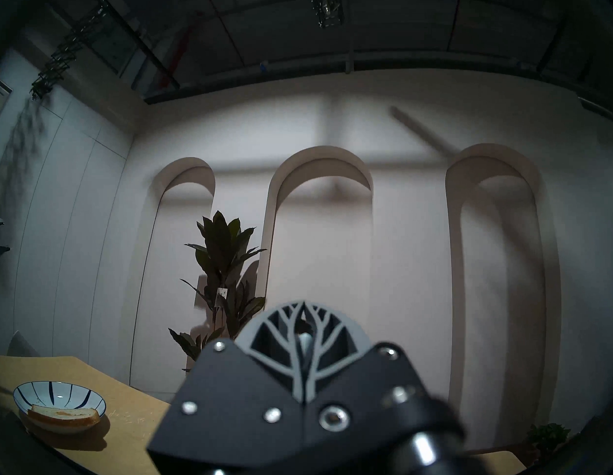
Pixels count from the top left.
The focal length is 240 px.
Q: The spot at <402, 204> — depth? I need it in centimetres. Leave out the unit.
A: 159.4
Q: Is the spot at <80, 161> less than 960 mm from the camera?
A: No.
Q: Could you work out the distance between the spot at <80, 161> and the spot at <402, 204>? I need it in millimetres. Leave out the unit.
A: 2769
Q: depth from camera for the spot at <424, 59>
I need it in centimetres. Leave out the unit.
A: 181.0
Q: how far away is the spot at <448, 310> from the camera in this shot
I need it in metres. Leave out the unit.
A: 1.362
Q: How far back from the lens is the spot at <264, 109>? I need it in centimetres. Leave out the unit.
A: 208.2
